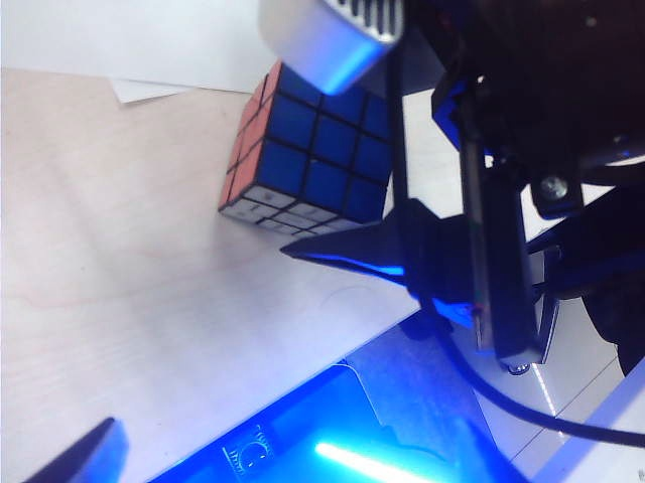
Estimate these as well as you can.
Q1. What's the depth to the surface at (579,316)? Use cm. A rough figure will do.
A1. The camera is 138 centimetres from the surface at (579,316).

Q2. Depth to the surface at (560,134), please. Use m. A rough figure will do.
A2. 0.13 metres from the camera.

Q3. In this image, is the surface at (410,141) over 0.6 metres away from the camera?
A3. no

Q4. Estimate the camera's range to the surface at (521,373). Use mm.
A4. About 1242 millimetres from the camera.

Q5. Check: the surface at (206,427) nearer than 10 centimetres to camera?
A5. no

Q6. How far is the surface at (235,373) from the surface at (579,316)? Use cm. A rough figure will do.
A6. Just about 142 centimetres.

